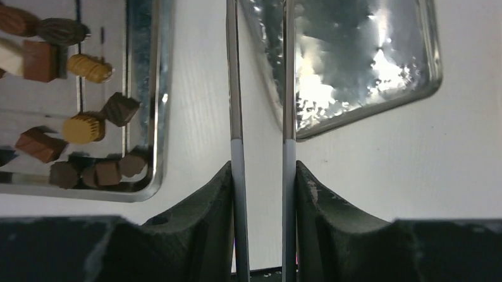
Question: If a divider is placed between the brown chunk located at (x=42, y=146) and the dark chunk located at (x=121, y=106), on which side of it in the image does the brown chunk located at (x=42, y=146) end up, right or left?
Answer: left

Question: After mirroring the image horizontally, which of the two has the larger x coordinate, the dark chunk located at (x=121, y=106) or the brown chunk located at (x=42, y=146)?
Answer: the brown chunk

